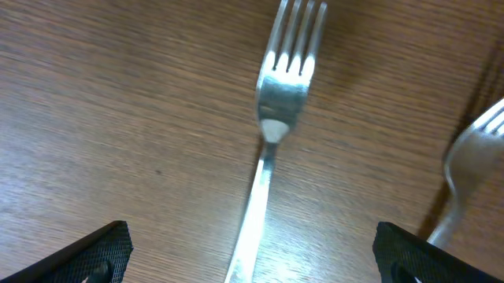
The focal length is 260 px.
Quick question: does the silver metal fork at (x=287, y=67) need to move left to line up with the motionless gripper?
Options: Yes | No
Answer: Yes
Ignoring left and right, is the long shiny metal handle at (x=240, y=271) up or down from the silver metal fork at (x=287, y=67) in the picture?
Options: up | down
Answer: down
